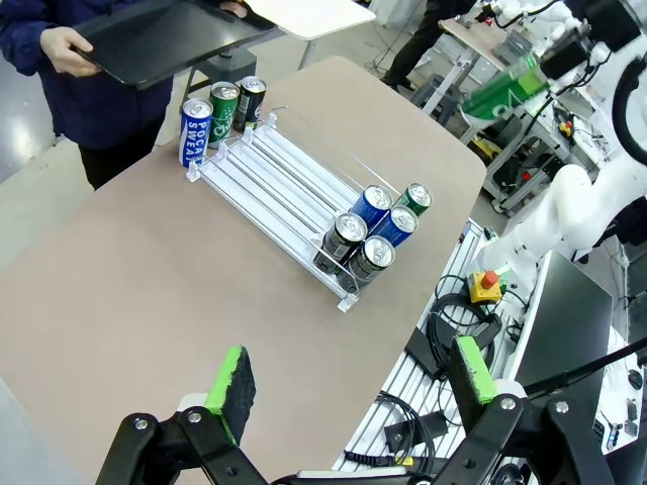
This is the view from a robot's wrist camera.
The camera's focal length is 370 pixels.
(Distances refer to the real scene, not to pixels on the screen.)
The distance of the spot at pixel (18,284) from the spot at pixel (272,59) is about 2439 millimetres.
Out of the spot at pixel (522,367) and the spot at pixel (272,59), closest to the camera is the spot at pixel (522,367).
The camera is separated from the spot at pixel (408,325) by 654 millimetres.
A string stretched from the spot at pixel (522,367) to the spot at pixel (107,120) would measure 1149 millimetres.
